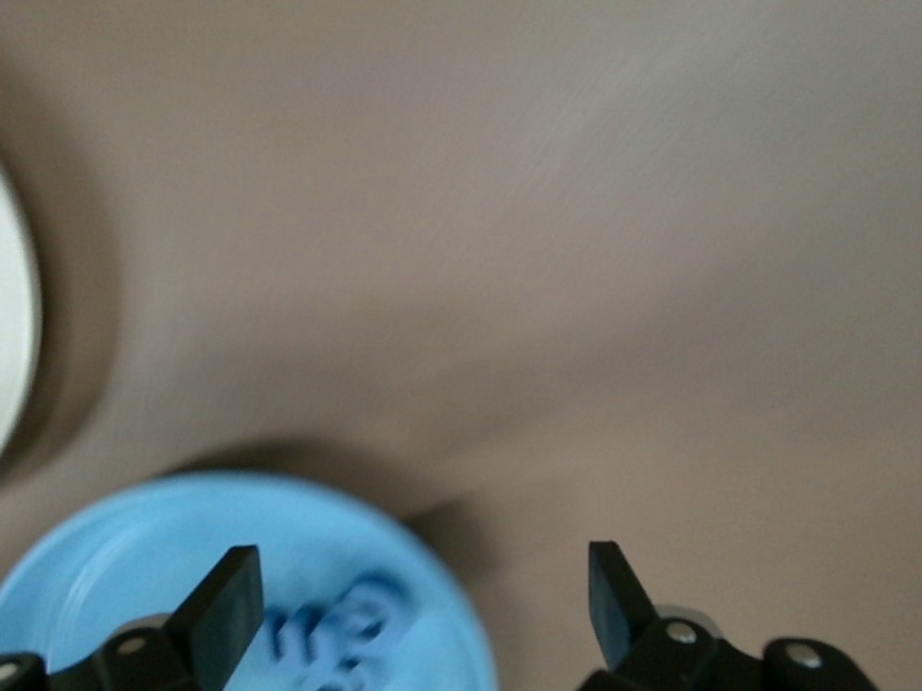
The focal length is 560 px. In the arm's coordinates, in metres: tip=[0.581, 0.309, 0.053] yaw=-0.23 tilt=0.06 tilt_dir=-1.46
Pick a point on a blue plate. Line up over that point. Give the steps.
Blue plate: at (343, 569)
Where the gripper would land: (432, 472)
Offset right in the image ≈ -0.036 m
Offset up in the image ≈ -0.036 m
Image right, in the arm's axes = (cos(yaw), sin(yaw)) = (cos(-0.23), sin(-0.23)) = (0.974, -0.228)
Image up, in the arm's axes = (-sin(yaw), cos(yaw)) = (0.228, 0.974)
Move = offset right * image right + offset up * image up = -0.036 * (0.974, -0.228) + (-0.036) * (0.228, 0.974) = (-0.043, -0.027) m
New position = tip + move = (0.581, 0.309) + (-0.043, -0.027) = (0.538, 0.282) m
Distance to move = sqrt((-0.043)^2 + (-0.027)^2) = 0.051 m
Lined up to begin with (within 0.02 m)? 0.051 >= 0.02, so no
